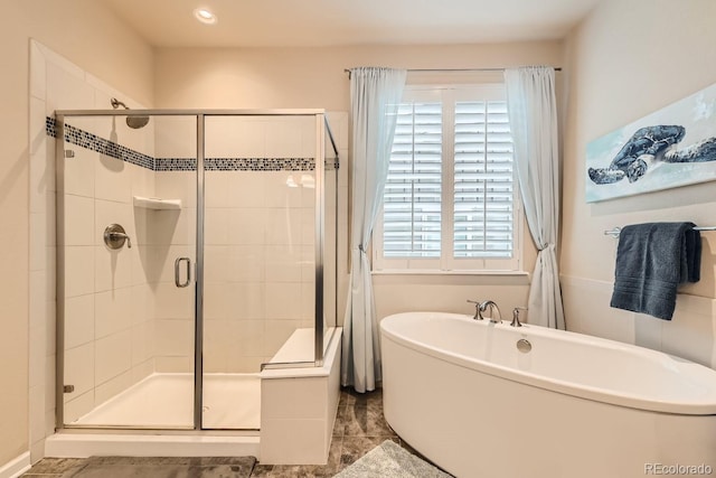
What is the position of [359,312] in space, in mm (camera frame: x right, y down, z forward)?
(13, 557, 2361)

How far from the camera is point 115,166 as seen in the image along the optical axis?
204 centimetres

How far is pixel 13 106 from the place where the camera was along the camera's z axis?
1.53 meters

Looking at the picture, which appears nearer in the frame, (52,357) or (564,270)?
(52,357)

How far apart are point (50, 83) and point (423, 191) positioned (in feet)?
7.83

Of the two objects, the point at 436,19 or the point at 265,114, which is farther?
the point at 436,19

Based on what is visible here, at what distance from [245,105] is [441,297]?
2197 mm

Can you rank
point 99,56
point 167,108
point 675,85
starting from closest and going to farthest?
1. point 675,85
2. point 99,56
3. point 167,108

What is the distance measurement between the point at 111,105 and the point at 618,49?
3269 mm

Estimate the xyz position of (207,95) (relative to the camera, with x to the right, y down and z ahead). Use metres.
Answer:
(-1.23, -1.17, 2.56)

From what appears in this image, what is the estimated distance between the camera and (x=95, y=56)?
6.59 ft

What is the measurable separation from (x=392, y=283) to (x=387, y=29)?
6.25 ft

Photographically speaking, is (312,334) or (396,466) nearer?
(396,466)

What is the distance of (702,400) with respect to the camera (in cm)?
109

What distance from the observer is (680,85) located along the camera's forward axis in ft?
4.91

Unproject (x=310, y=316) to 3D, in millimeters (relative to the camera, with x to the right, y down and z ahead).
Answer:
(-302, 491, 1988)

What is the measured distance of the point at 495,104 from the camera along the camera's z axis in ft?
8.11

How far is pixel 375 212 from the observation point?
2.40 metres

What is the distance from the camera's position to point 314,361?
1.82 metres

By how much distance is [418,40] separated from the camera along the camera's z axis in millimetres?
2430

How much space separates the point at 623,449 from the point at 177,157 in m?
2.66

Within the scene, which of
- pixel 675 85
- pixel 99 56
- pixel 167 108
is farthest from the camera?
pixel 167 108

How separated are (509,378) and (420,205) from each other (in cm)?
146
